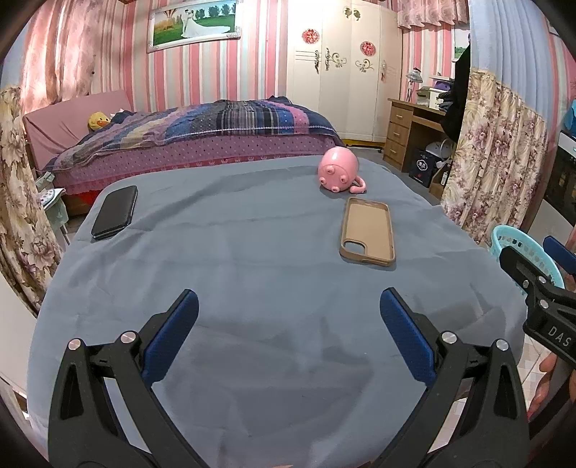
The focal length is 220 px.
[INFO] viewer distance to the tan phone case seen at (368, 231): 12.3 inches
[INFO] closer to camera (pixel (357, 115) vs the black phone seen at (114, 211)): the black phone seen at (114, 211)
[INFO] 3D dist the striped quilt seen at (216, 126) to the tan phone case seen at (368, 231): 44.0 inches
